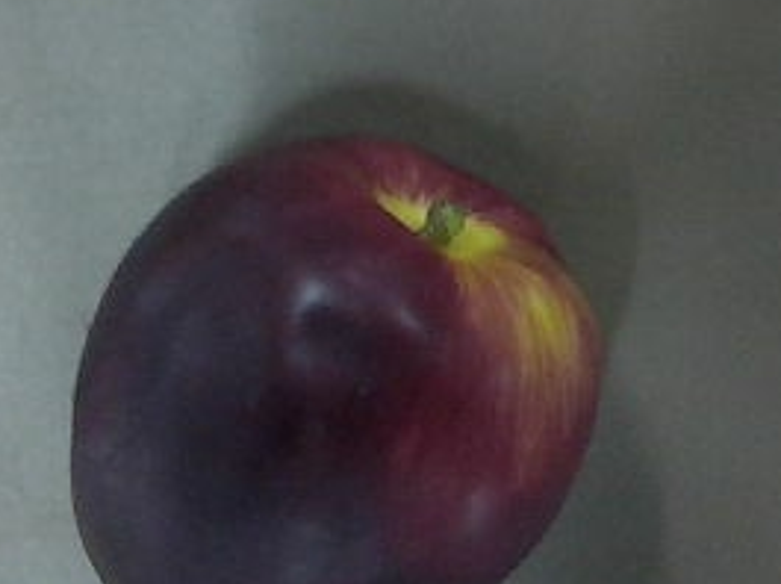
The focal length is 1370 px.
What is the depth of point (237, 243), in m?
0.20
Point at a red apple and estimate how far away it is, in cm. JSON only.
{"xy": [331, 452], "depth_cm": 19.0}
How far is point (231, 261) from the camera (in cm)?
19.7
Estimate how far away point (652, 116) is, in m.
0.24
